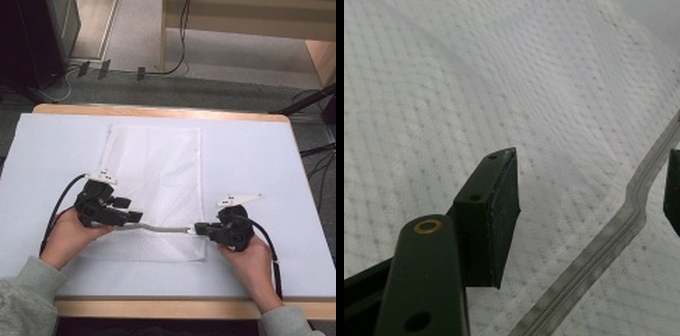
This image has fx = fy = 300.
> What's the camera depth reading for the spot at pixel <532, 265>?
About 137 millimeters from the camera.
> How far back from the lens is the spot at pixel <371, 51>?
I'd estimate 169 millimeters.
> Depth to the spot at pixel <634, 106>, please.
I'd estimate 186 millimeters.
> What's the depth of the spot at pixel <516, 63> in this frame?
Around 183 millimeters.
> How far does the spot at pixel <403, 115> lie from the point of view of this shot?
The spot at pixel <403, 115> sits about 156 millimeters away.
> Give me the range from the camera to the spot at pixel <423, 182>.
The camera is 145 millimeters from the spot at pixel <423, 182>.
